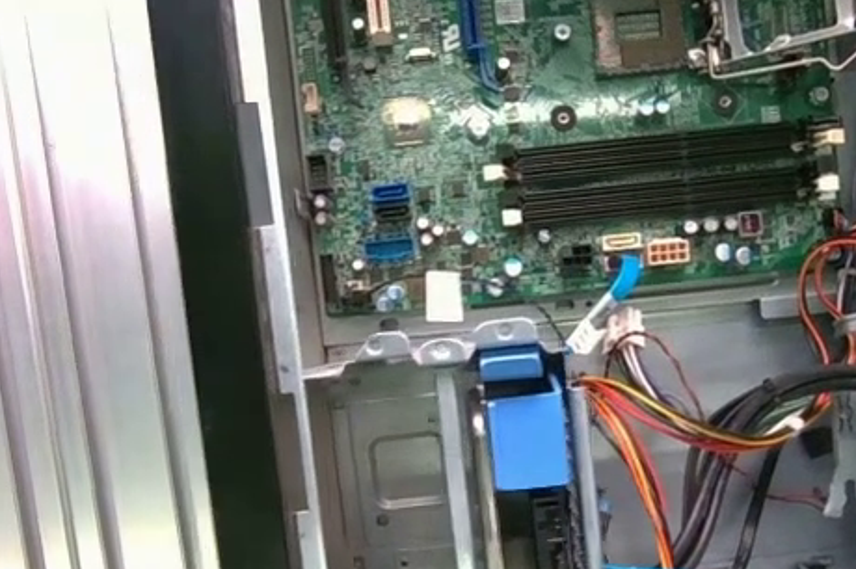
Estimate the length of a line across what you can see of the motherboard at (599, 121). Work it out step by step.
Actual span ≈ 24.5 cm
Endpoints: (304, 121), (832, 121)
Span in pixels = 832 − 304 = 528 px
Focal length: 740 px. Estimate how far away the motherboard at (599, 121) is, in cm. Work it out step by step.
Depth = focal length × actual span / span in pixels = 740 × 24.5 / 528 = 34.3 cm
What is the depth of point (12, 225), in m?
0.364
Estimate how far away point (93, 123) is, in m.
0.362
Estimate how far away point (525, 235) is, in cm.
34.7
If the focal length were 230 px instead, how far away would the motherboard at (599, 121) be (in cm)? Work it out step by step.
Depth = focal length × actual span / span in pixels = 230 × 24.5 / 528 = 10.7 cm
